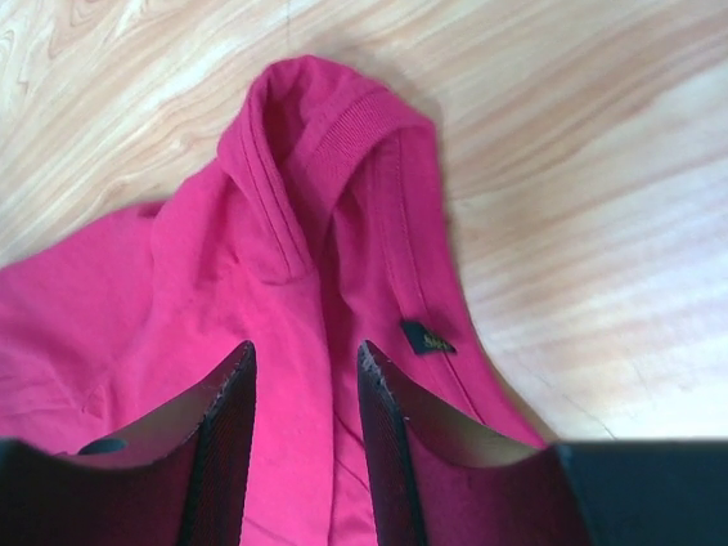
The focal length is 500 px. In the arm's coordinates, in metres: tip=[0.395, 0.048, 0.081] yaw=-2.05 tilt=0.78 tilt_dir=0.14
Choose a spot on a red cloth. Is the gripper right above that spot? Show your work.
Red cloth: pixel (304, 242)
Going straight down, the gripper lands at: (378, 309)
Gap right in the image ≈ -0.024 m
Gap up in the image ≈ 0.026 m
Image right, in the arm's axes = (cos(yaw), sin(yaw)) = (cos(-2.05), sin(-2.05)) = (-0.461, -0.887)
Image up, in the arm's axes = (-sin(yaw), cos(yaw)) = (0.887, -0.461)
Move = gap right × image right + gap up × image up = -0.024 × (-0.461, -0.887) + 0.026 × (0.887, -0.461) = (0.034, 0.009) m
Goal = tip + move = (0.395, 0.048) + (0.034, 0.009) = (0.429, 0.057) m
Length of the move = √(0.034² + 0.009²) = 0.035 m
Lined up (within 0.02 m)? 0.035 ≥ 0.02, so no
